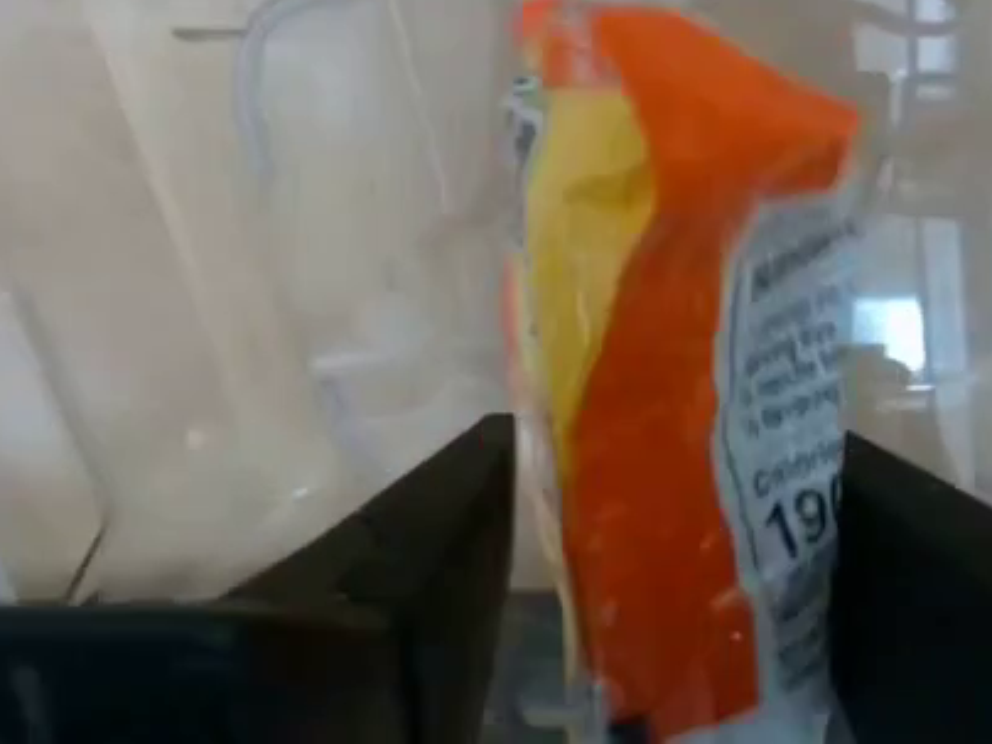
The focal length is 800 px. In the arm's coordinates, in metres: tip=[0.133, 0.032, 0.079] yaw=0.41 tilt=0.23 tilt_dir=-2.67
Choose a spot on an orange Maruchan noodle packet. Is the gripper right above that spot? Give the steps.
Orange Maruchan noodle packet: at (674, 472)
Spot straight below the gripper: (643, 440)
Gap right in the picture ≈ 0.006 m
Gap up in the picture ≈ 0.017 m, after correcting for the viewing angle (in raw pixels, the point is below the landing spot)
Picture right, in the arm's axes = (cos(yaw), sin(yaw)) = (cos(0.41), sin(0.41)) = (0.917, 0.399)
Picture up, in the arm's axes = (-sin(yaw), cos(yaw)) = (-0.399, 0.917)
Move = gap right · picture right + gap up · picture up = 0.006 · (0.917, 0.399) + 0.017 · (-0.399, 0.917) = (-0.001, 0.018) m
Target = tip + move = (0.133, 0.032) + (-0.001, 0.018) = (0.132, 0.050) m
Distance to move = √((-0.001)² + 0.018²) = 0.018 m
Lined up (within 0.02 m)? 0.018 < 0.02, so yes
